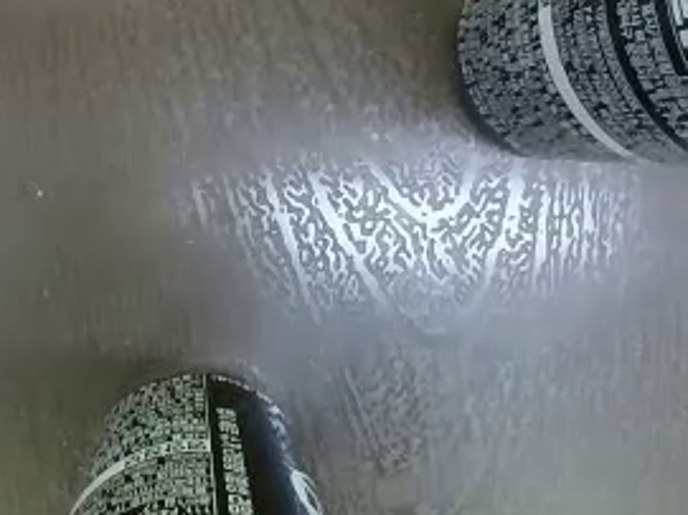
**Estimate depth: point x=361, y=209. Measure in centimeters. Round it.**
About 22 cm.

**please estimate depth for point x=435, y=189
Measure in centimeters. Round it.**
Point x=435, y=189 sits about 22 cm away.

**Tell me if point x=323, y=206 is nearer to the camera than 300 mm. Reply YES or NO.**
YES

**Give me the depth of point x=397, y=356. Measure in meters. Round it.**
Maybe 0.23 m.

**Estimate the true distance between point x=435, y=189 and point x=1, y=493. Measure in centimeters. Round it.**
~13 cm

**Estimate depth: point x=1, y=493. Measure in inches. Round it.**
The camera is 8 in from point x=1, y=493.

